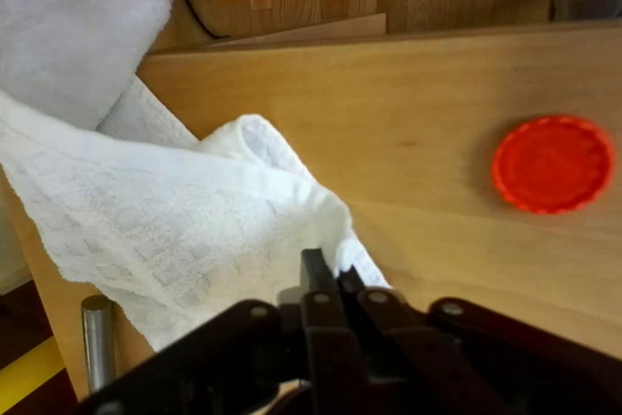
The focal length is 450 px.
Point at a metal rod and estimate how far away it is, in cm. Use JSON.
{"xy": [98, 342], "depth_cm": 33.8}
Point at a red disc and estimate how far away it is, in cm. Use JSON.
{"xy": [553, 163], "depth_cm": 14.2}
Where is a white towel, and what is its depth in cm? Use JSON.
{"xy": [183, 226], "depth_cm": 19.4}
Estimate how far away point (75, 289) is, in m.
0.367
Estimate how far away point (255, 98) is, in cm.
19.6
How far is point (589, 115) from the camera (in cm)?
13.4
